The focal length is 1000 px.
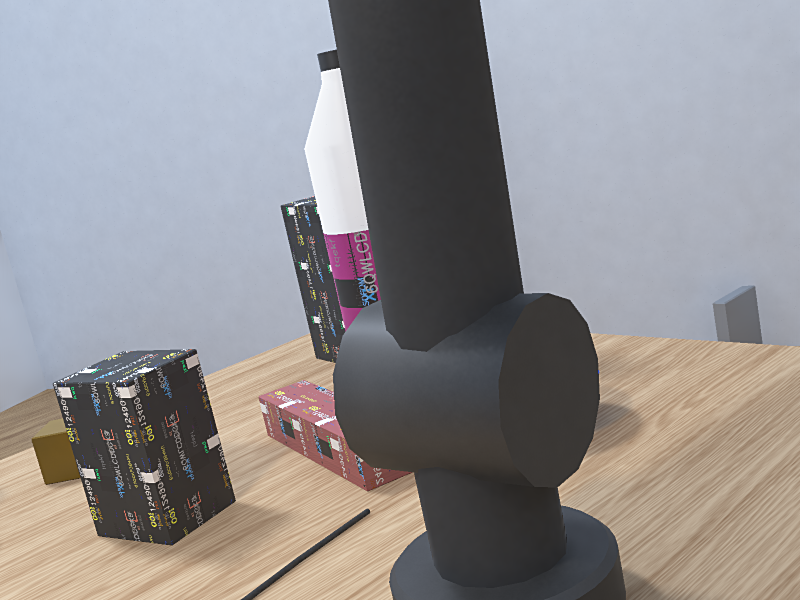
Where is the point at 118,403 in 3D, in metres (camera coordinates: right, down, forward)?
(-0.190, 0.070, 0.674)

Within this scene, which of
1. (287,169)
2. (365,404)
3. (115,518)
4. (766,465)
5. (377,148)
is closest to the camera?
(377,148)

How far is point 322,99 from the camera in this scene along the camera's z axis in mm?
876

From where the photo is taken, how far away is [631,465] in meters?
0.664

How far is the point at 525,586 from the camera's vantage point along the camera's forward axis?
47.5cm

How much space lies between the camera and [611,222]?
141.29 inches

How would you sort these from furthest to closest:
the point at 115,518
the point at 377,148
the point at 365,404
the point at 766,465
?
the point at 115,518
the point at 766,465
the point at 365,404
the point at 377,148

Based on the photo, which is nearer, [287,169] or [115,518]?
[115,518]

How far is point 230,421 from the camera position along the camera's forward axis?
3.074ft

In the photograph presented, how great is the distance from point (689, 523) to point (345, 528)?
219mm

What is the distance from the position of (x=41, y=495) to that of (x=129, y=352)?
187mm

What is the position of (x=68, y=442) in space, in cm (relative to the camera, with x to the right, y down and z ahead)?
(-28.5, 12.3, 85.9)

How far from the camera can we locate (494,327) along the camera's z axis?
0.443 meters

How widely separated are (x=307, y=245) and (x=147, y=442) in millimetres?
394

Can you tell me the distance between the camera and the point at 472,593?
0.479m

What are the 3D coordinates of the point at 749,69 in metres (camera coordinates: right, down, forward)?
(1.138, -0.750, 3.248)

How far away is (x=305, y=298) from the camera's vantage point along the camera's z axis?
1.070m

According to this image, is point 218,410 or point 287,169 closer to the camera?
point 218,410

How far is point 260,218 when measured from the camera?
166.51 inches

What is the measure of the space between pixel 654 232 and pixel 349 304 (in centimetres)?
280.7

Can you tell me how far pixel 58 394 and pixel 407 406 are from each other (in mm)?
348

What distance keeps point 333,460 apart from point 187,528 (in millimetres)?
118
